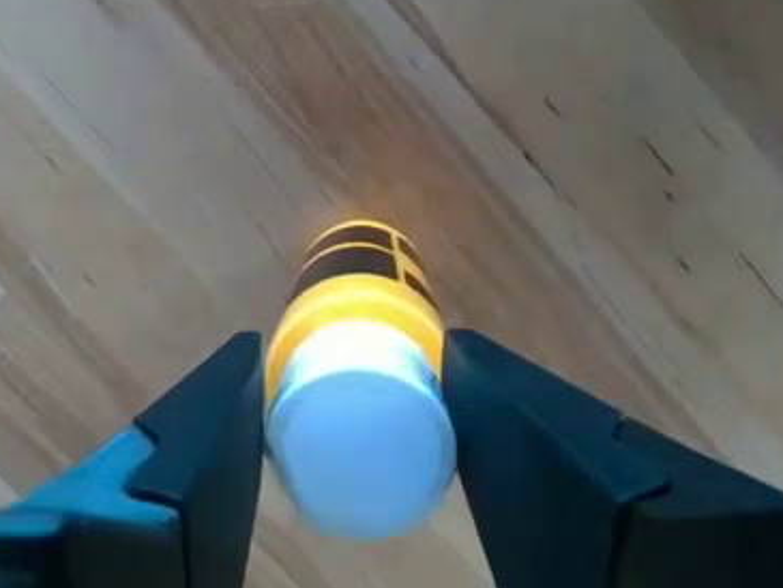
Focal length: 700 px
Are my finger tips less than 4 cm off from the yellow bottle seen at 359,428? Answer: yep
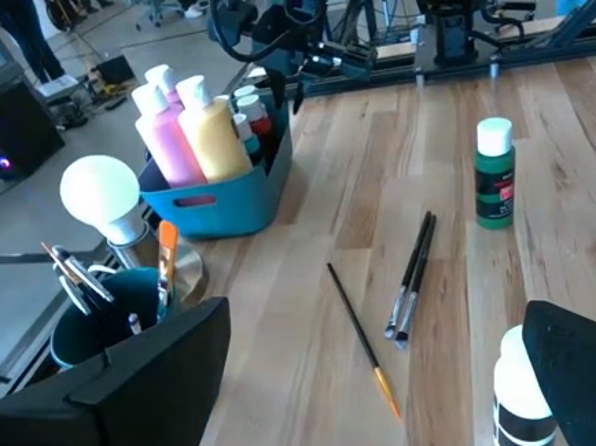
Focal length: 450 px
Are my finger tips less than 50 cm off from the green bottle seen at 496,155? Answer: yep
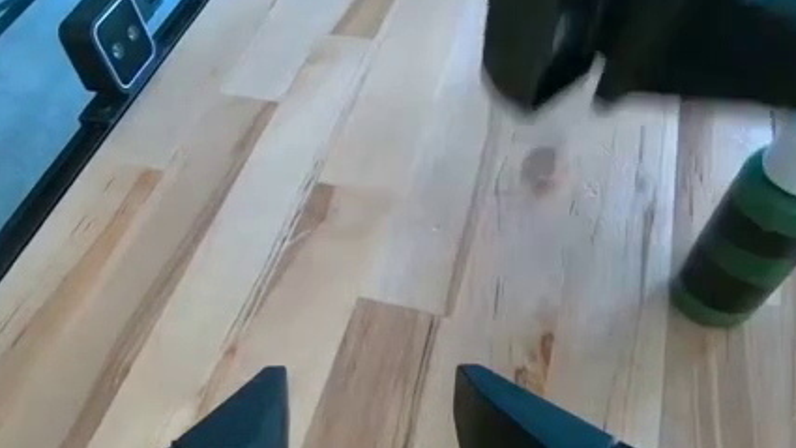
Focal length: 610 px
Are my finger tips less than 26 cm off from the green paint bottle seen at 793,192? Answer: yep
